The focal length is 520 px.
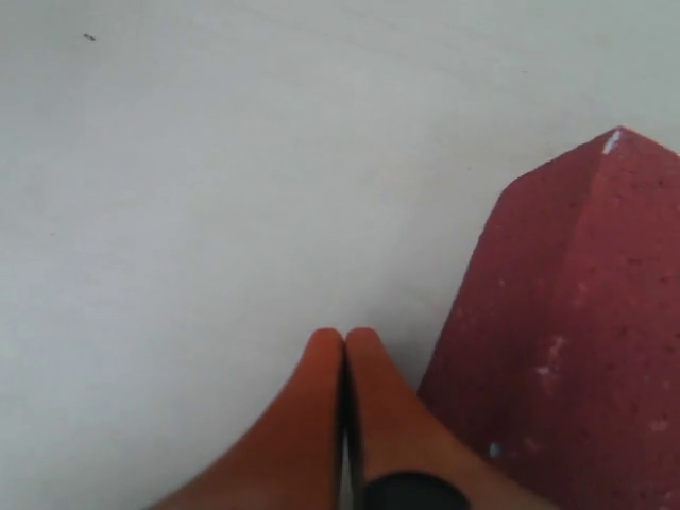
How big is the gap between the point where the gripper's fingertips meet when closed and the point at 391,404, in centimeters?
3.7

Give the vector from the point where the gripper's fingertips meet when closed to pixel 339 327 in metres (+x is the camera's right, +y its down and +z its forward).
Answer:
(-0.002, -0.004, 0.033)

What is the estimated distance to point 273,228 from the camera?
0.503 ft

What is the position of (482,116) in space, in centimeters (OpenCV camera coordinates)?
(4.9, -3.9, 17.9)

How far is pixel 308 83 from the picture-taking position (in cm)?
16.5

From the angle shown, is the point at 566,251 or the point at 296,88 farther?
the point at 296,88

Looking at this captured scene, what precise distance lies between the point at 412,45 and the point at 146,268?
0.112 m

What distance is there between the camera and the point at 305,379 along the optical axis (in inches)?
3.62

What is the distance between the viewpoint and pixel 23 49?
0.480ft

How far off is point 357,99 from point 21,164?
0.098 metres

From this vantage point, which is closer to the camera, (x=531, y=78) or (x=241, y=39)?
(x=241, y=39)

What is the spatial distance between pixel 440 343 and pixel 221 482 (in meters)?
0.103

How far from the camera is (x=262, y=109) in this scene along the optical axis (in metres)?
0.160

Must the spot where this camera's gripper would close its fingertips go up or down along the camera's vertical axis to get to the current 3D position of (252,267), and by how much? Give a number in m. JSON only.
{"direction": "up", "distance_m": 0.021}

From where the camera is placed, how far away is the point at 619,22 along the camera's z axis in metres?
0.201

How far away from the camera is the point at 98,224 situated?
0.465ft

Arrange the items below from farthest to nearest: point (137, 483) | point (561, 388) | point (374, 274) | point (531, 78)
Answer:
point (531, 78), point (374, 274), point (137, 483), point (561, 388)

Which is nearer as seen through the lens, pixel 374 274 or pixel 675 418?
pixel 675 418

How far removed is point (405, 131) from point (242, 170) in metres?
0.054

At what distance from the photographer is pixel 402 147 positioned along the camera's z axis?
0.554 ft

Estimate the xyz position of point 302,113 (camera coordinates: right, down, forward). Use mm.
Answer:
(-11, -37, 163)

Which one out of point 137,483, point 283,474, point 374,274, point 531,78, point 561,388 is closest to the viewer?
point 283,474

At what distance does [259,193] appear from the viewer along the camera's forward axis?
15.4 cm

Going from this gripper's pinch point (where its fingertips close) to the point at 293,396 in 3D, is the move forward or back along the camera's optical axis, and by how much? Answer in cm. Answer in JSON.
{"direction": "back", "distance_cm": 3.3}

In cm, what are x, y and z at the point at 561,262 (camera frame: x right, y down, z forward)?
(4.9, 0.7, 11.6)

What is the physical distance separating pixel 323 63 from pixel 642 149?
95 millimetres
